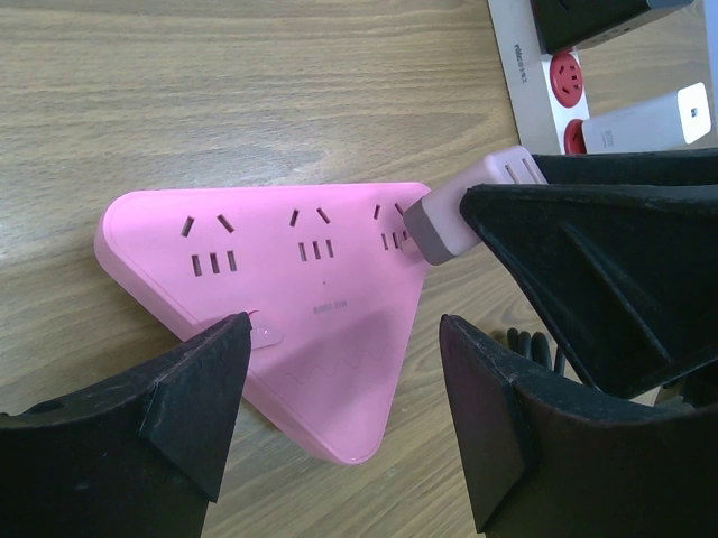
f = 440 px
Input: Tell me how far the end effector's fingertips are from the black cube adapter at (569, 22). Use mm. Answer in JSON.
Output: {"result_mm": 228}
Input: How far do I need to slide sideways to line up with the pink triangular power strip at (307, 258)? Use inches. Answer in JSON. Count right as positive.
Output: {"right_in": -0.6}
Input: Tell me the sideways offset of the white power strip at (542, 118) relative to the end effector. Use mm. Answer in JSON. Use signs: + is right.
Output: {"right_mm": 127}
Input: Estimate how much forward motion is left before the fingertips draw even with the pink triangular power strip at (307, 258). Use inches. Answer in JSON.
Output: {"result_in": 1.4}
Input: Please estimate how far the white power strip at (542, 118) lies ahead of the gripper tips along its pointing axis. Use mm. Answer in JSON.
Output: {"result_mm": 183}
